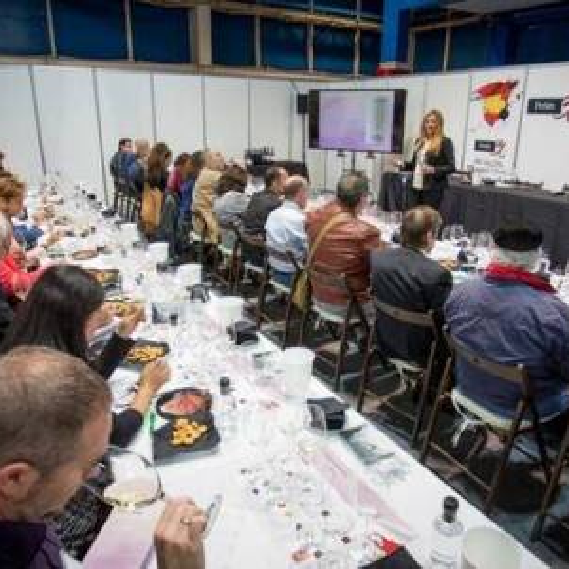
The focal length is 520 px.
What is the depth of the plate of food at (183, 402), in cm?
184.2
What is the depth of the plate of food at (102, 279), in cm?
320.7
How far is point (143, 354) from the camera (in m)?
2.242
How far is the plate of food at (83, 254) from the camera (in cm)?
389.3
